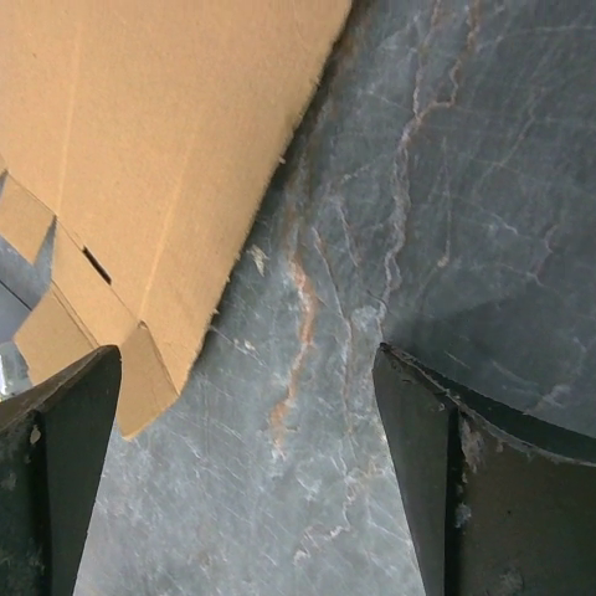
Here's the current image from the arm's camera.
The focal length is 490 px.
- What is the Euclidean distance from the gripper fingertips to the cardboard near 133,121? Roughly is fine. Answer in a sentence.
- Right now, the cardboard near 133,121 is 0.12 m from the gripper tips.
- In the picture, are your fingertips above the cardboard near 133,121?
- No.
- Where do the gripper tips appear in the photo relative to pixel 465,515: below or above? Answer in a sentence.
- In the photo, the gripper tips are above pixel 465,515.
